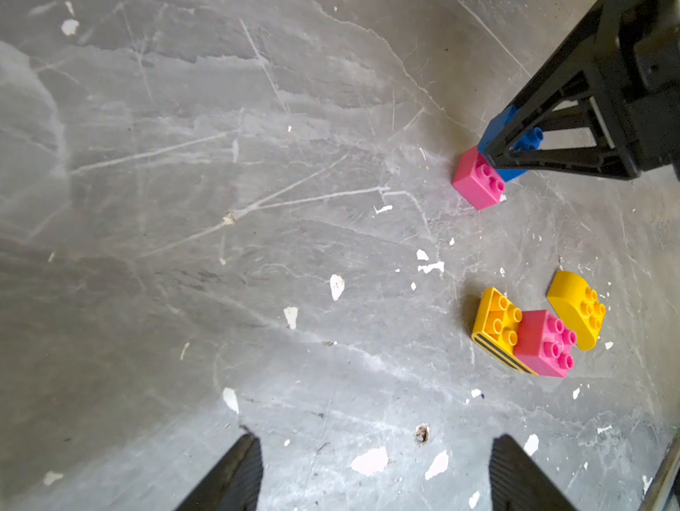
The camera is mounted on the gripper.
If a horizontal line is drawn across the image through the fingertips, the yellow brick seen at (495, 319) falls above it.
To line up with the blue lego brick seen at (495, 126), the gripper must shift right.
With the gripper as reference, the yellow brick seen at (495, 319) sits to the right.
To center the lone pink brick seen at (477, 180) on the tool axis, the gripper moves 74 mm right and 28 mm up.
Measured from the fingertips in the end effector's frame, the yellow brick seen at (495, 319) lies 80 mm right, 41 mm down and 115 mm forward.
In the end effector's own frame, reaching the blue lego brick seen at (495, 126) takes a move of 82 mm right, 61 mm up and 173 mm forward.
